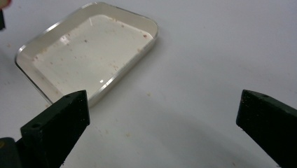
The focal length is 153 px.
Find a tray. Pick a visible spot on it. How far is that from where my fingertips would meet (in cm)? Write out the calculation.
Where the fingertips would meet: pixel (160, 95), depth: about 11.2 cm
Tray: pixel (31, 49), depth: about 21.1 cm
Forward = object depth - fingertip depth = 21.1 - 11.2 = 9.9 cm
Right of the fingertips: about -17.2 cm
Down from the fingertips: about -5.7 cm
Total distance = sqrt(forward^2 + right^2 + down^2) = sqrt(9.9^2 + (-17.2)^2 + (-5.7)^2) = 20.6 cm
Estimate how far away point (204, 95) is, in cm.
14.6
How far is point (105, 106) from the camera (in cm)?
15.7
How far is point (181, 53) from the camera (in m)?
0.182
